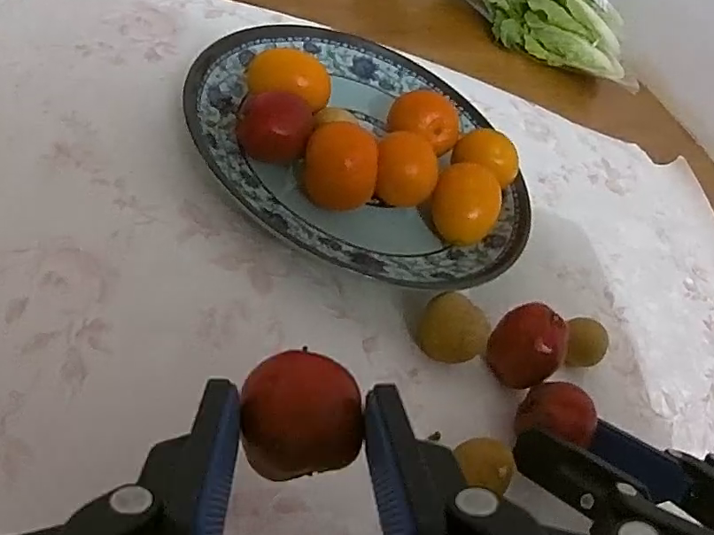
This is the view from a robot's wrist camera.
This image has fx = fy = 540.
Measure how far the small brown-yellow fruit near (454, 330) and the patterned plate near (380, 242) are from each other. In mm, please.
~53 mm
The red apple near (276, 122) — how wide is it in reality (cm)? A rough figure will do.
Roughly 3 cm.
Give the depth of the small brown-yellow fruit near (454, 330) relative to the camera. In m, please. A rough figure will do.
That's 0.19 m.
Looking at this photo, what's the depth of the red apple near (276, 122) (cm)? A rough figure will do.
Roughly 21 cm.
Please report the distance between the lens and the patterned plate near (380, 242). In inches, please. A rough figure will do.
It's about 9 in away.
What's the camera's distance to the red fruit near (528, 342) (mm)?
About 190 mm from the camera.
